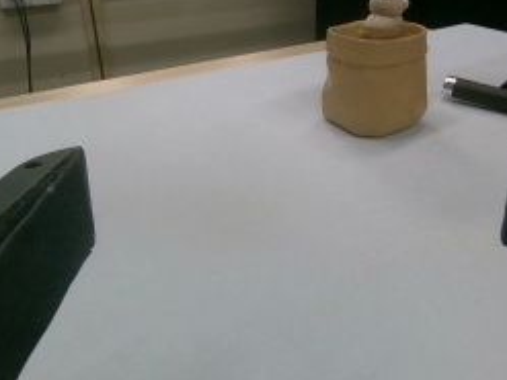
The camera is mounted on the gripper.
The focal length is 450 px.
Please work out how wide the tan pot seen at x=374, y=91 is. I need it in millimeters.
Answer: Something like 75 millimeters.
